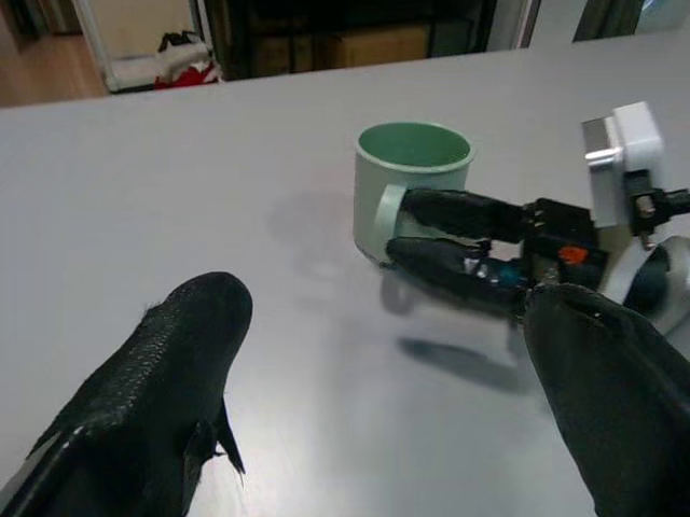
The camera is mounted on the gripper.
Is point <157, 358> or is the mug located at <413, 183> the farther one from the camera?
the mug located at <413, 183>
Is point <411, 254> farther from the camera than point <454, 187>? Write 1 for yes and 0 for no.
0
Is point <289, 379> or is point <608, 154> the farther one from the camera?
point <289, 379>
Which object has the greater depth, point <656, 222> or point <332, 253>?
point <332, 253>
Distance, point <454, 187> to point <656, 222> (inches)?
4.9in
